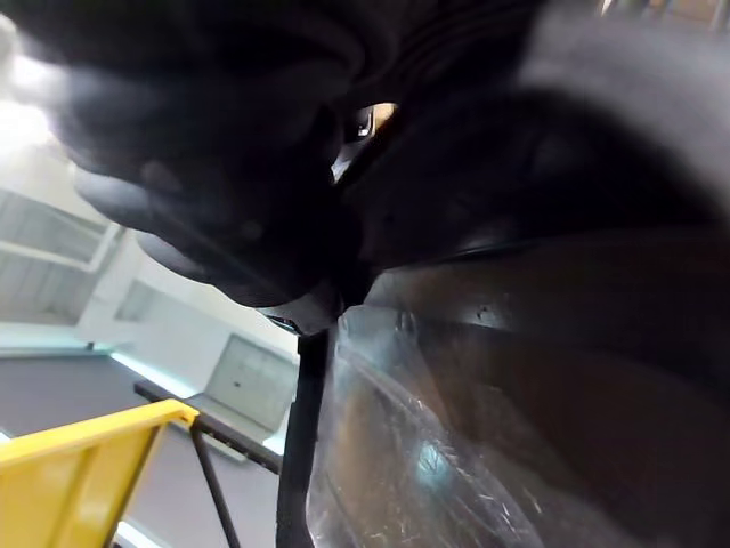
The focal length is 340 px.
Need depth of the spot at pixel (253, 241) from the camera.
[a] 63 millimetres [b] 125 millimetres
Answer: a
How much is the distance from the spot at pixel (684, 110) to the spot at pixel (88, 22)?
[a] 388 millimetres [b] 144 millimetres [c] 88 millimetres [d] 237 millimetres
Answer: c
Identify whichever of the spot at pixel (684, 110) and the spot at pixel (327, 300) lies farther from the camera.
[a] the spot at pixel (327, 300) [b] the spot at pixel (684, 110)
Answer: a
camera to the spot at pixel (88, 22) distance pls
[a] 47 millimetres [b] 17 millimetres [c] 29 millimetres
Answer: a
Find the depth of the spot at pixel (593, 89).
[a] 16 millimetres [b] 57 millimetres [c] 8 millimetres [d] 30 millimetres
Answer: b
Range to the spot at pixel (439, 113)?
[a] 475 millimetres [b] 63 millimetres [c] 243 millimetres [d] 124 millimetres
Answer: b
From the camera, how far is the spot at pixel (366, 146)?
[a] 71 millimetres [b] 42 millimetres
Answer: a
